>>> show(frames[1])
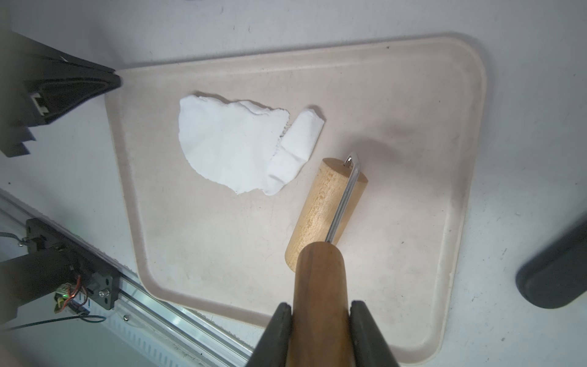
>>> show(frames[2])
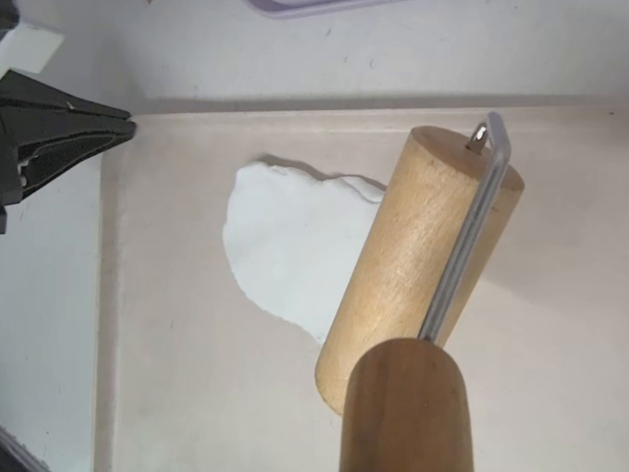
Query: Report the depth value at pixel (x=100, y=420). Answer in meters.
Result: 0.377 metres
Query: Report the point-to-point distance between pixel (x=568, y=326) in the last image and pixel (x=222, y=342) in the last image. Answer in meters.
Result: 0.200 metres
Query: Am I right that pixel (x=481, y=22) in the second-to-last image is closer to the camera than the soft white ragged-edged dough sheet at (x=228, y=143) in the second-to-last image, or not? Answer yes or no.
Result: yes
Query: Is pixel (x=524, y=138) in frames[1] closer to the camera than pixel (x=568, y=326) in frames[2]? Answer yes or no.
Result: yes
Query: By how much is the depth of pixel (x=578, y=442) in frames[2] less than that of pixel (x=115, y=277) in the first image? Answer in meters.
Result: 0.081 metres
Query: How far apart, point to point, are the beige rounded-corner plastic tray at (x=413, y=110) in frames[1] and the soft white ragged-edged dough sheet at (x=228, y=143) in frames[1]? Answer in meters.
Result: 0.179 metres
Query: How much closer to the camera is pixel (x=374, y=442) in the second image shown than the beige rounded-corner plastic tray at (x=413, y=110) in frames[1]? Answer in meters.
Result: 0.082 metres
